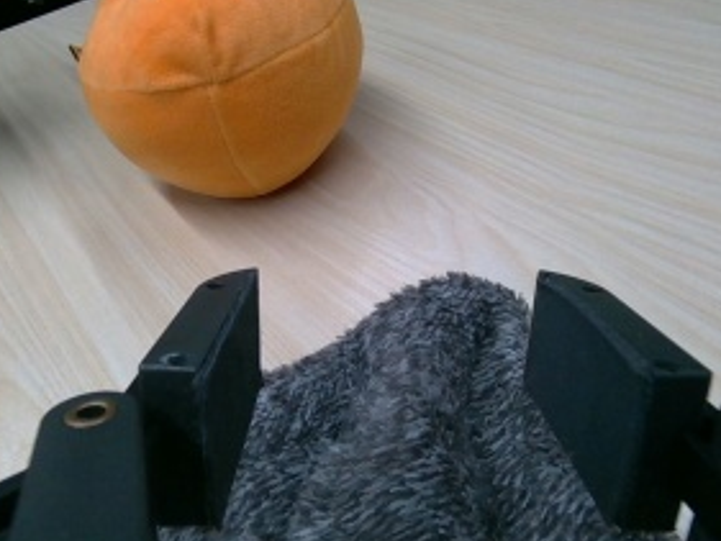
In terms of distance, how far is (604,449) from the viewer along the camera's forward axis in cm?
7.9

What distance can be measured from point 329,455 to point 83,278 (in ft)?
0.524

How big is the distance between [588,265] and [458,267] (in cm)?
4.8

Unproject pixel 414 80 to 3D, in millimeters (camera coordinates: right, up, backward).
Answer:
(32, 114, -335)

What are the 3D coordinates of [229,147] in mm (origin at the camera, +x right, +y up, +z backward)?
(-53, 50, -223)

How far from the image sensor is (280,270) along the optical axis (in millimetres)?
232

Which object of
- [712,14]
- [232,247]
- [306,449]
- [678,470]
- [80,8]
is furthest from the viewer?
[80,8]

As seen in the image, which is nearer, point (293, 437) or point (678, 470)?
point (678, 470)

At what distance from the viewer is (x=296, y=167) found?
249mm

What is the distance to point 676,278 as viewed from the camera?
204mm

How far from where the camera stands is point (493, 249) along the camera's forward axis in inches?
8.86

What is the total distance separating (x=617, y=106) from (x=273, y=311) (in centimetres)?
20.5

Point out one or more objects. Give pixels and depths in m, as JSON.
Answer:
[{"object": "cloth", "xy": [414, 452], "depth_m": 0.135}, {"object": "plush", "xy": [221, 78], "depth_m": 0.207}]

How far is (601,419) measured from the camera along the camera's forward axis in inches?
3.13

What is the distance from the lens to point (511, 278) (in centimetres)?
21.4

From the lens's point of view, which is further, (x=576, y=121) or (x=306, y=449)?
(x=576, y=121)

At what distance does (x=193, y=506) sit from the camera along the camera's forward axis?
0.073m

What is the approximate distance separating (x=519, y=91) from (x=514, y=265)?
138 millimetres
